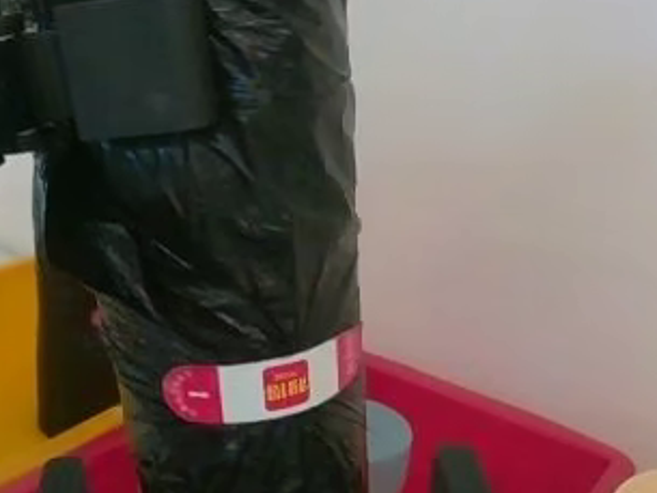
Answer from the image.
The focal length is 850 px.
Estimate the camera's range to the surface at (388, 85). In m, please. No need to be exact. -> Roughly 0.48 meters
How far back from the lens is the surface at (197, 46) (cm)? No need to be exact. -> Roughly 11 centimeters
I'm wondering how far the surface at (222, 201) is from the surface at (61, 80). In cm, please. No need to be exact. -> Roughly 3 centimeters
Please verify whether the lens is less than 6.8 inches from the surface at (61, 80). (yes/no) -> Yes
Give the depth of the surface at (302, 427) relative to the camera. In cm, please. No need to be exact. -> Roughly 14 centimeters
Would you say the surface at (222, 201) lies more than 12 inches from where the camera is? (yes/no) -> No
